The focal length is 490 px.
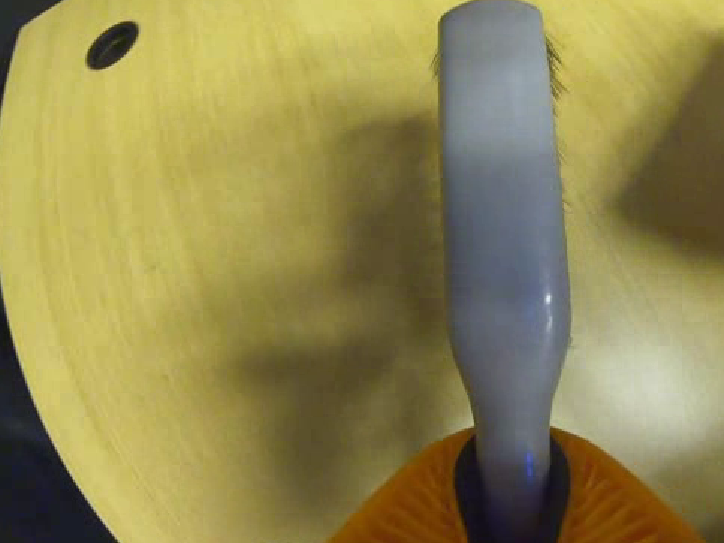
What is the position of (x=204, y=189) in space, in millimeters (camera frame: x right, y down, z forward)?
(-82, -43, 231)

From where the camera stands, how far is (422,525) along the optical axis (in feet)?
0.309

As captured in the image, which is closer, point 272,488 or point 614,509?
point 614,509

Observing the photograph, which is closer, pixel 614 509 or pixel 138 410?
pixel 614 509

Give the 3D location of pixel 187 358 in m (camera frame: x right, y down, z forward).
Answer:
(-0.088, 0.048, 0.222)

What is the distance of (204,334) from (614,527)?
7.54 inches

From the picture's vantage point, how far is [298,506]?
0.671 ft

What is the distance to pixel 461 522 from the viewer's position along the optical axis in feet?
0.306

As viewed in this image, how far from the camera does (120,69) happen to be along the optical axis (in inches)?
9.85

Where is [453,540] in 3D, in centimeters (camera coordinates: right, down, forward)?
(1.4, 6.6, 8.7)

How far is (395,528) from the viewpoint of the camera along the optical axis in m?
0.094

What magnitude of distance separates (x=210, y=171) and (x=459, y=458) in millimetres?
189

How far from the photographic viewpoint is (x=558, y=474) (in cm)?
10.5

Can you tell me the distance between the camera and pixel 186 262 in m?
0.227

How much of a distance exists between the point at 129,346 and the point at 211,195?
9.8 centimetres

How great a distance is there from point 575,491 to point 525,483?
0.013 metres

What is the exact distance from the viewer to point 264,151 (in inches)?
8.94

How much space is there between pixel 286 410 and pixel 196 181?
0.131m

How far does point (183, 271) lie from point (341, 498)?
140mm

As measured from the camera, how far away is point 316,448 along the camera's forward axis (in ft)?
0.676
